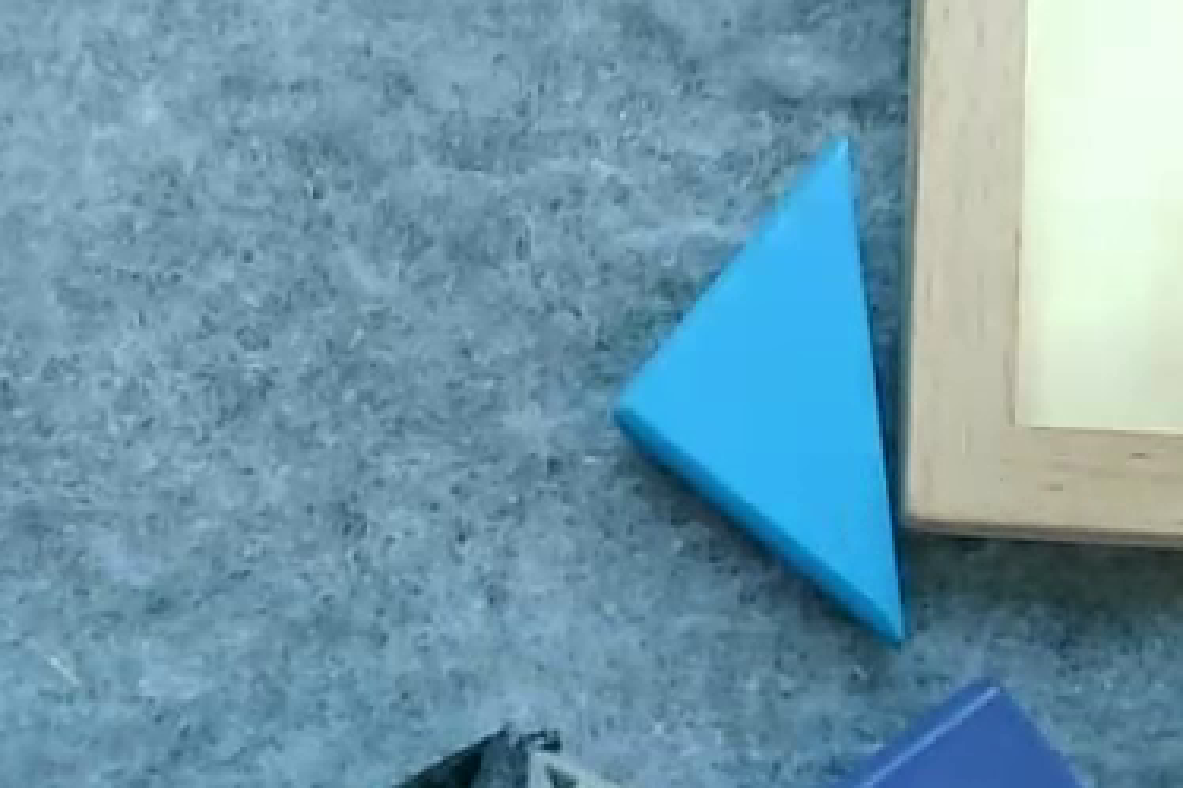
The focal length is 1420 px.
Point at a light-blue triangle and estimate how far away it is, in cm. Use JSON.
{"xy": [754, 403], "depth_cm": 12.7}
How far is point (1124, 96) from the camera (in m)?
0.14
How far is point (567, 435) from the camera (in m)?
0.14
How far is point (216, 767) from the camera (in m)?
0.14
